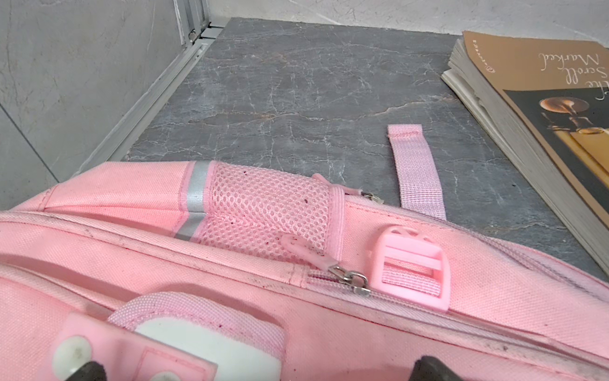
(1) What's the camera depth reading for point [357, 116]?
Solution: 286 millimeters
(2) I'm wondering how far point [357, 116] is from point [133, 279].
Solution: 220 millimeters
(3) Measure how far point [20, 287] and point [178, 224] are from each other.
Solution: 70 millimeters
(4) Quick check: how far is point [142, 218] from point [301, 101]?
Solution: 191 millimeters
(5) Depth reading at point [20, 287]?
Solution: 113 millimeters
